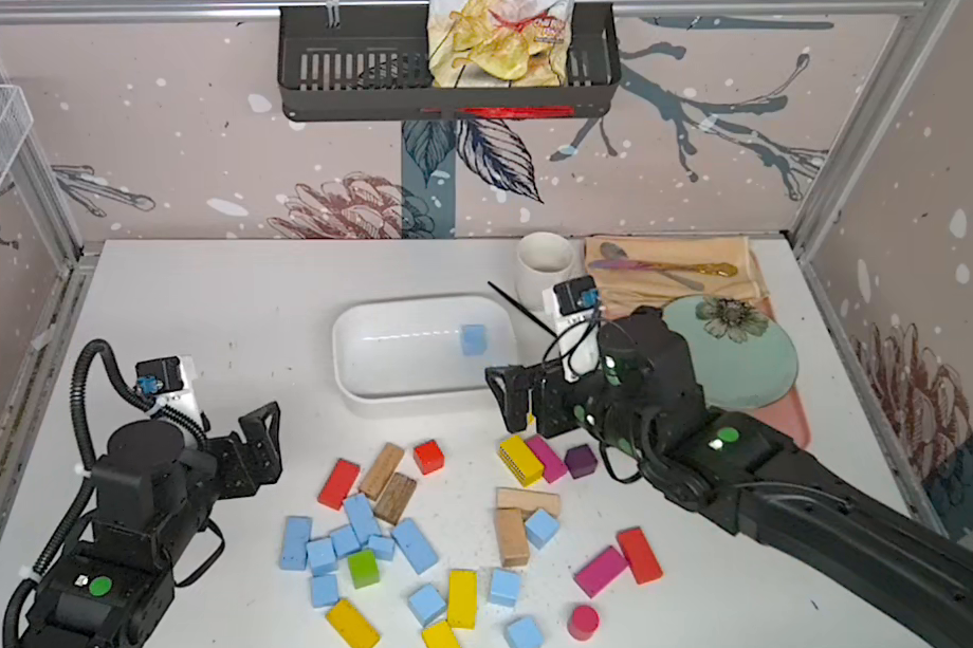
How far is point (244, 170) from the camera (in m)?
1.170
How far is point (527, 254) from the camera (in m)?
1.092
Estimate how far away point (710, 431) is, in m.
0.601
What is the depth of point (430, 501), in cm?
94.7
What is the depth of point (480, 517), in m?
0.931
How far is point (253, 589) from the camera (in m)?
0.889
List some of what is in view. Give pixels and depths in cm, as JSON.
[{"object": "blue cube near beige", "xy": [539, 529], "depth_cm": 89.7}, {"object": "long yellow block", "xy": [441, 636], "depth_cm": 84.0}, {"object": "blue cube", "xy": [522, 637], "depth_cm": 82.9}, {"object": "blue cube", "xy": [426, 602], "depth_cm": 85.2}, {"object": "iridescent cutlery on napkin", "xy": [614, 258], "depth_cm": 119.0}, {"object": "yellow block", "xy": [465, 588], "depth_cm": 87.1}]
